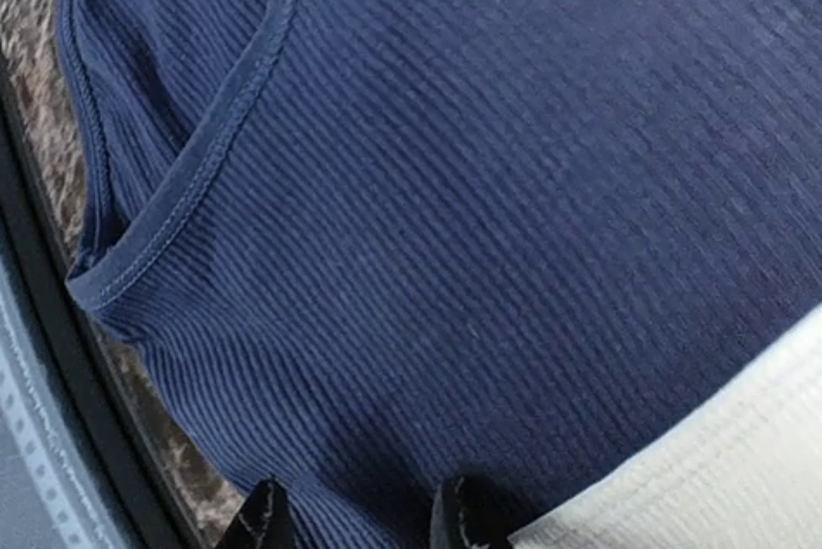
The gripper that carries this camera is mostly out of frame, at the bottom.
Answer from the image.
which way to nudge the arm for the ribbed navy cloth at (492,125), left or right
Right.

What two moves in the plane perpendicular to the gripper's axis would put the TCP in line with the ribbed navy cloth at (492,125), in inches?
0.7in to the right and 2.6in up.

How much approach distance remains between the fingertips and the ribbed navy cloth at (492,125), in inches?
0.5in.

